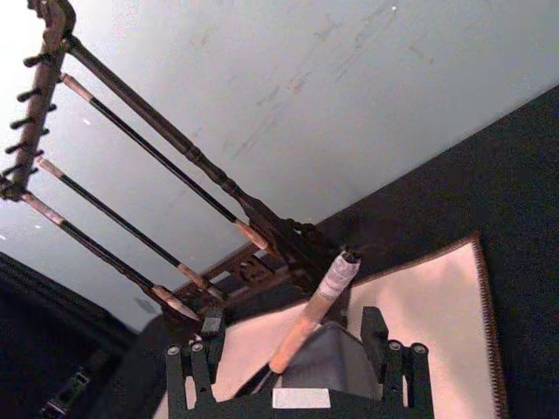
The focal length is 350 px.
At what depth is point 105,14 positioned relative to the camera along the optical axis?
0.40m

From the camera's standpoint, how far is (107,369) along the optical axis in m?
1.01

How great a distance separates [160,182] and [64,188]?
0.24 m

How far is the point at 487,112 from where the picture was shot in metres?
0.35

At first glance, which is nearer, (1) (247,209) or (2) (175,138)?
(2) (175,138)

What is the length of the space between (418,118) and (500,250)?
0.19 meters

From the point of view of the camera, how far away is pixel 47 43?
0.851 ft

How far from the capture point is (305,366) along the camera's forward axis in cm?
24.7

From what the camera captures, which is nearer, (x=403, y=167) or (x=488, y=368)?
(x=488, y=368)

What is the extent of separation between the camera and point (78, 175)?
2.057 feet

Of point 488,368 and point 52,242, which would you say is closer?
point 488,368

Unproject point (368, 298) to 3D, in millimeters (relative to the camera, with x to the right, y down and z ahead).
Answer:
(84, 83, 318)

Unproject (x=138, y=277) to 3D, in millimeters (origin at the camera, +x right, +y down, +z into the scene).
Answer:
(-180, 87, 445)

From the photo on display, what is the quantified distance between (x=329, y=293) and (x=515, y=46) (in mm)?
288

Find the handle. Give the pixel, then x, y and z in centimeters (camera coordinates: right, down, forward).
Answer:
[307,319], at (1.9, 7.2, 22.5)

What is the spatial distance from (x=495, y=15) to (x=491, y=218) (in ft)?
0.59

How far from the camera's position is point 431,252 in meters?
0.30

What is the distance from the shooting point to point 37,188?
0.70m
